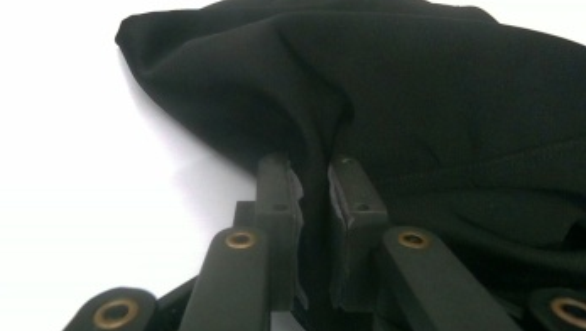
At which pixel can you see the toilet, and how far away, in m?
I don't see the toilet anywhere in the frame.
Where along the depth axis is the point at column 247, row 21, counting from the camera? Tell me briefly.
Roughly 0.155 metres from the viewpoint.
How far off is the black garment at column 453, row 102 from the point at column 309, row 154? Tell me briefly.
0.064 metres
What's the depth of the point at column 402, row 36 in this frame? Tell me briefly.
About 0.132 metres.
